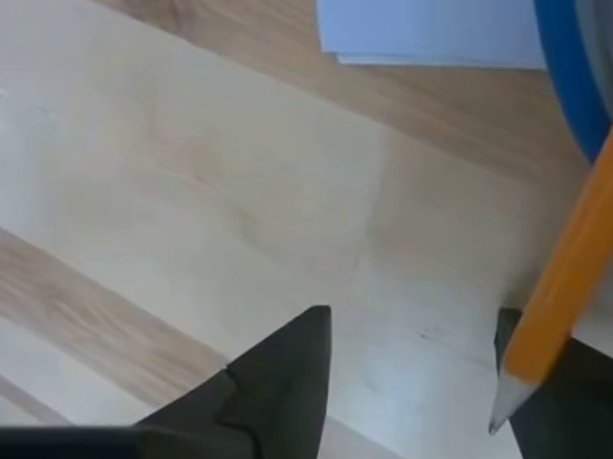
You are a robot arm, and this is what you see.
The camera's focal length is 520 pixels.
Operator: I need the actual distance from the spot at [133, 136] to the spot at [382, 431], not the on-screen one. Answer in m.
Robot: 0.10 m
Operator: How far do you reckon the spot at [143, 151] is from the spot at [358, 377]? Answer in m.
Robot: 0.08 m
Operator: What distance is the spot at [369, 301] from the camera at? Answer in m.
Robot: 0.12 m
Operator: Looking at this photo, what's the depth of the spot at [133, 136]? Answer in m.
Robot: 0.13 m
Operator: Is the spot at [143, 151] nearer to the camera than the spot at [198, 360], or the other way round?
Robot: the spot at [143, 151]
